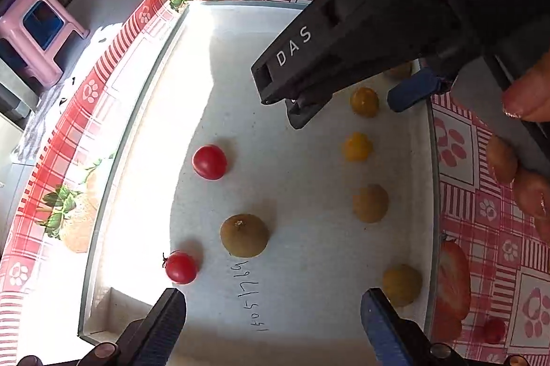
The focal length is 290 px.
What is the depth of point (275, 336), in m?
0.171
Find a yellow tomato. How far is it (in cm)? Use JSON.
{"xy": [365, 101], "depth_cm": 19.4}
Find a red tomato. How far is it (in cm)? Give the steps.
Pixel: (211, 163)
Opposite edges: (192, 162), (227, 162)
Apparent span = 227 - 192 = 35 px
Actual span ≈ 2.3 cm
Distance = focal length × actual span / apparent span = 290 × 2.3 / 35 = 19.1 cm
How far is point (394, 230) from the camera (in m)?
0.185
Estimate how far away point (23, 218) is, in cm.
14.8
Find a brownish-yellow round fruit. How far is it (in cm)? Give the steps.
Pixel: (245, 234)
Opposite edges: (223, 246), (266, 225)
Apparent span = √((266 - 223)² + (246 - 225)²) = 48 px
Actual span ≈ 2.8 cm
Distance = focal length × actual span / apparent span = 290 × 2.8 / 48 = 16.9 cm
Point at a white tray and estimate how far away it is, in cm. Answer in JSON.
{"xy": [292, 177], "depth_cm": 19.6}
